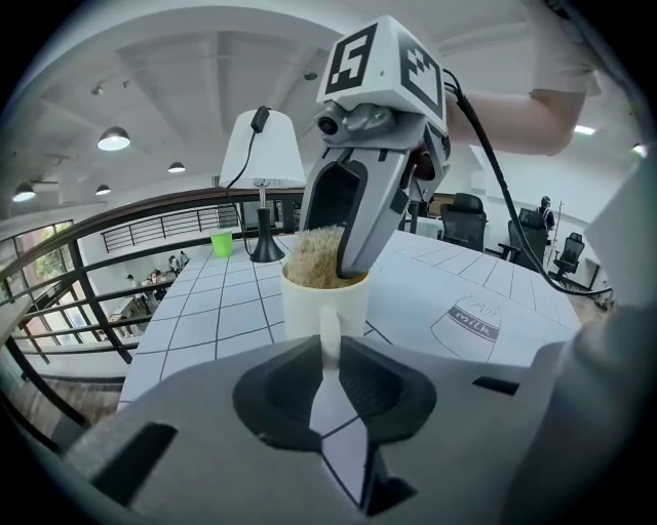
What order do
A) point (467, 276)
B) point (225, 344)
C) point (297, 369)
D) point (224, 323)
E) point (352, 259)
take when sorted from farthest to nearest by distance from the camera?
point (467, 276) → point (224, 323) → point (225, 344) → point (352, 259) → point (297, 369)

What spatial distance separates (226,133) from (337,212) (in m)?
6.24

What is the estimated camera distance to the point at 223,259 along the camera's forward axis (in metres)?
0.40

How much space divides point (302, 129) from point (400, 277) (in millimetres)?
5492

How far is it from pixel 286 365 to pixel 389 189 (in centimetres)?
11.7

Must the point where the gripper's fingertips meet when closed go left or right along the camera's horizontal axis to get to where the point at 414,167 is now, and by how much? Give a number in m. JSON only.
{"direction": "right", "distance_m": 0.063}

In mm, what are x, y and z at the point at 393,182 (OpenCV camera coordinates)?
(40, -49, 86)

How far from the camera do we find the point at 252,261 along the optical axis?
388mm

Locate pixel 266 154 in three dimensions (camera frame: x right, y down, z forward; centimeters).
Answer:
(-12.7, -21.4, 26.4)

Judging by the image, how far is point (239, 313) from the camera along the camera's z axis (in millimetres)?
204

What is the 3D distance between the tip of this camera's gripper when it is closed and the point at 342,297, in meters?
0.03

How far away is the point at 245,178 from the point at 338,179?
0.23m

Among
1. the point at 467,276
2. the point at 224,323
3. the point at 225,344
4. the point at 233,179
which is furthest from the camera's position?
the point at 467,276

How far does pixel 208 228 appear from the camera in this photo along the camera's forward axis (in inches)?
179.37

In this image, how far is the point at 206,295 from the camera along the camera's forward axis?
0.769 ft

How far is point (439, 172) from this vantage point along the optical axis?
10.0 centimetres

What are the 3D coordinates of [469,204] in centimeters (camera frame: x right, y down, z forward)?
(123.9, -49.4, 104.6)

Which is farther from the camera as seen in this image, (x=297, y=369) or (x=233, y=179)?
(x=233, y=179)

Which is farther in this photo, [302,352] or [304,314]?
[304,314]

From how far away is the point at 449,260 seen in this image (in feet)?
1.34

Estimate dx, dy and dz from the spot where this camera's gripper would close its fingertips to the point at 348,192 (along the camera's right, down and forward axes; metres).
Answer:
(0.012, -0.123, 0.040)

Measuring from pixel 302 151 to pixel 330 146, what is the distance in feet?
19.87

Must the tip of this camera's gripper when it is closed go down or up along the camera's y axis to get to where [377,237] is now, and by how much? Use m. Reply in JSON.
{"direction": "up", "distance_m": 0.069}

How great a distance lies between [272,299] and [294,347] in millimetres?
163

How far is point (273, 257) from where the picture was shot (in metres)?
0.40

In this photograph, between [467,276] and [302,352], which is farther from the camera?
[467,276]

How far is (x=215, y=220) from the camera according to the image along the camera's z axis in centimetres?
464.6
